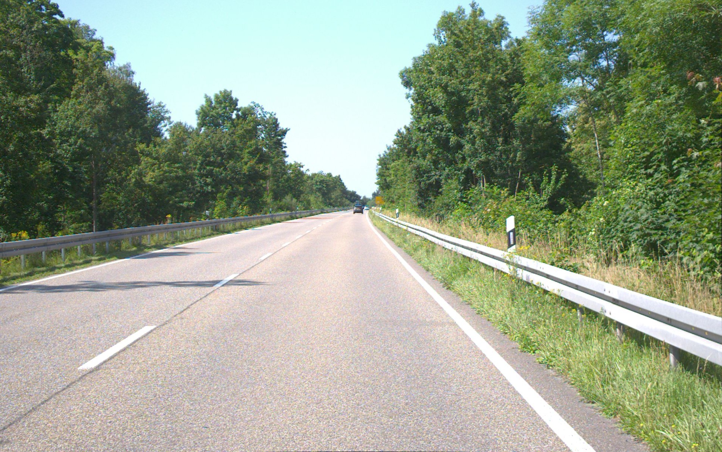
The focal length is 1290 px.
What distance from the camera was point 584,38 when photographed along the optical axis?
3467 cm

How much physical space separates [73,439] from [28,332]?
7223 mm

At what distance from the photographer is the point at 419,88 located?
7658 cm

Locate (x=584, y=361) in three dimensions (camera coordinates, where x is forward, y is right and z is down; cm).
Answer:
(1094, 192, 118)

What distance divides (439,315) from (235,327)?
3.17 metres

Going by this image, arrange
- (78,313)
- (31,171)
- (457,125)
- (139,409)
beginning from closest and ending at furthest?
(139,409) < (78,313) < (31,171) < (457,125)

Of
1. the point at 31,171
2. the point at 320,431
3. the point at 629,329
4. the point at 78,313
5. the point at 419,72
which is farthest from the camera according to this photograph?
the point at 419,72

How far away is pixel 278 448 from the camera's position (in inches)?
319

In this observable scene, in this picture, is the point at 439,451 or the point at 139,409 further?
the point at 139,409

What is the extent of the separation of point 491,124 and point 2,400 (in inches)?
1851

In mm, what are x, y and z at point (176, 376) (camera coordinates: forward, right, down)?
(11474, -1624, 1374)

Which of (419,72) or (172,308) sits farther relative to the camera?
(419,72)

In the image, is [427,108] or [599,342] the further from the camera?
[427,108]

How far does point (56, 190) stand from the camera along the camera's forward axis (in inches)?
1996

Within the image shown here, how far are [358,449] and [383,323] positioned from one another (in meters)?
8.41

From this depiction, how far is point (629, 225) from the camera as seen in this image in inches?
949

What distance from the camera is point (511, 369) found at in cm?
1199

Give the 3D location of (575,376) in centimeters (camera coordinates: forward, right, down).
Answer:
(1101, 185, 131)

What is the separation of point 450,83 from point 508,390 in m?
48.1

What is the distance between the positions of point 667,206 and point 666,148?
42.7 inches

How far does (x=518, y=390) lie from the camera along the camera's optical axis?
10.7 meters

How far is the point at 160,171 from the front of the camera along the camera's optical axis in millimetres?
72857

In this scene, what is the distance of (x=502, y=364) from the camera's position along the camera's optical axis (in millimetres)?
12287
